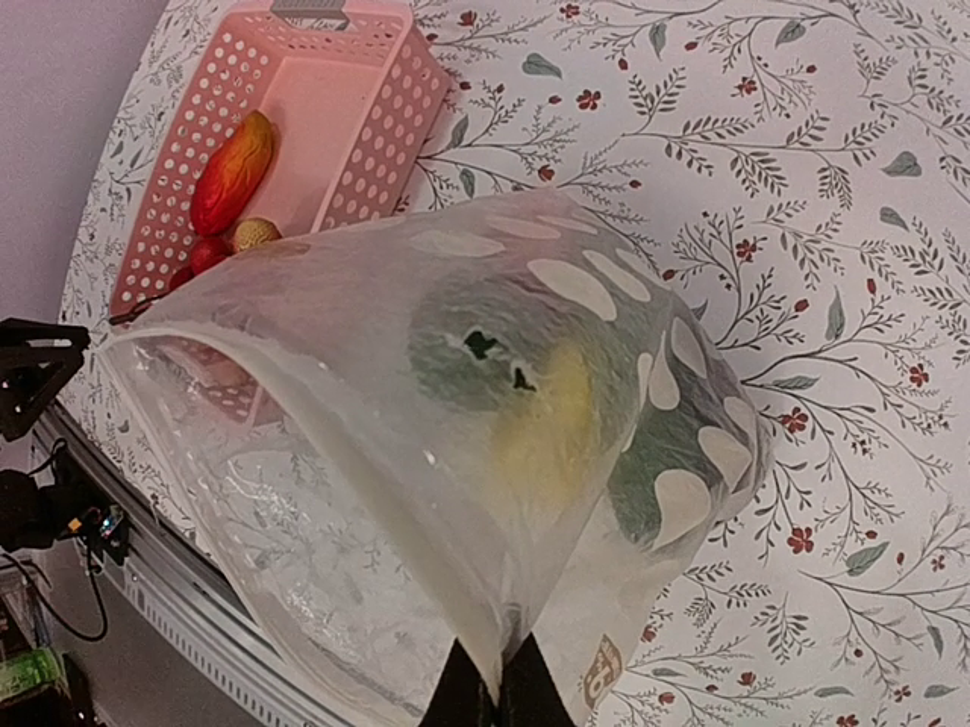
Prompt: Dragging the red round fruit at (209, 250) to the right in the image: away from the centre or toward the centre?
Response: toward the centre

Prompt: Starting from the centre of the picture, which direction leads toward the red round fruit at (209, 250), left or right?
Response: left

